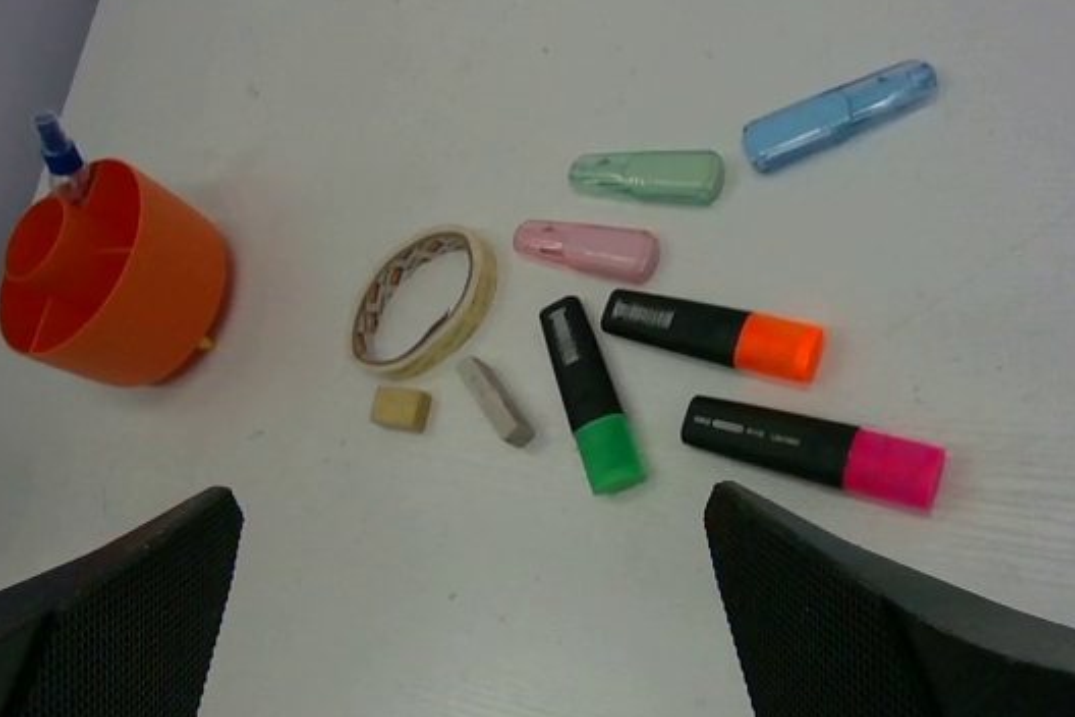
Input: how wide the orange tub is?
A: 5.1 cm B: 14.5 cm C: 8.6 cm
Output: B
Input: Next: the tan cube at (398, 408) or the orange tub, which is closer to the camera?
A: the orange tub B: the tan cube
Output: B
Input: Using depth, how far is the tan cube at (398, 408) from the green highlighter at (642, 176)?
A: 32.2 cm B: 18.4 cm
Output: B
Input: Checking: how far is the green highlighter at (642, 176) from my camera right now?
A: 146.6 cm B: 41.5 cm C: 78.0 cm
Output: B
